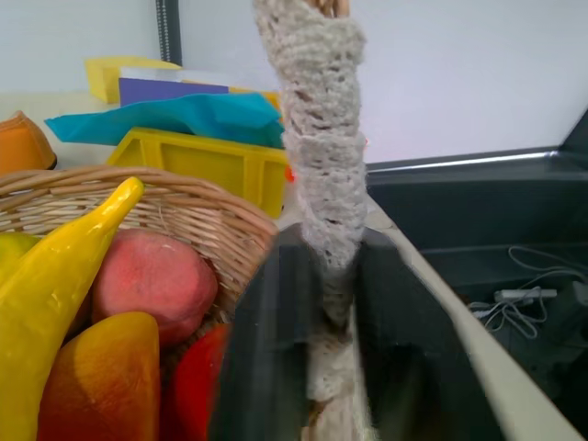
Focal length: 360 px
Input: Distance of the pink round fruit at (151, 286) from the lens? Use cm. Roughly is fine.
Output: 19 centimeters
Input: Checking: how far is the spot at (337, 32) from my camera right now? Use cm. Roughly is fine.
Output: 6 centimeters
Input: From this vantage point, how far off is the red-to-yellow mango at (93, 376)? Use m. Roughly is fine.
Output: 0.14 meters
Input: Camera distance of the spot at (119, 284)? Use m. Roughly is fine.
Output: 0.18 meters
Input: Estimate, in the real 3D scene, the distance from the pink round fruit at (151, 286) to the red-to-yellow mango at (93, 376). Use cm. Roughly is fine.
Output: 6 centimeters
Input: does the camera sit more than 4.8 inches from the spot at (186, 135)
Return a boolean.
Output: True
